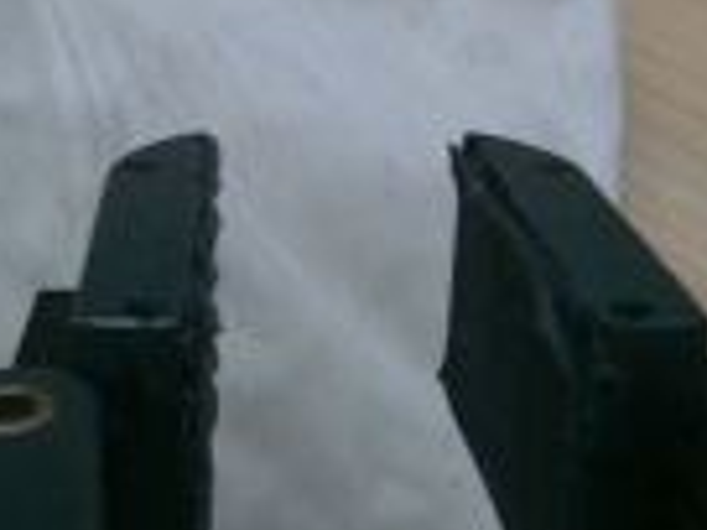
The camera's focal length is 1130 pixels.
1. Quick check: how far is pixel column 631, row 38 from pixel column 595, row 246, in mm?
about 183 millimeters
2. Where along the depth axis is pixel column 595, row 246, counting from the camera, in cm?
about 8.6 centimeters
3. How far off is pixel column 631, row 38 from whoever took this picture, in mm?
about 256 millimeters
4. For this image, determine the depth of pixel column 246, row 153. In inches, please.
about 8.4 inches
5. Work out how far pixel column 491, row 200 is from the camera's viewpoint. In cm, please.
about 9.6 centimeters
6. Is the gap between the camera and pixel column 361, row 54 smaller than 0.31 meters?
yes
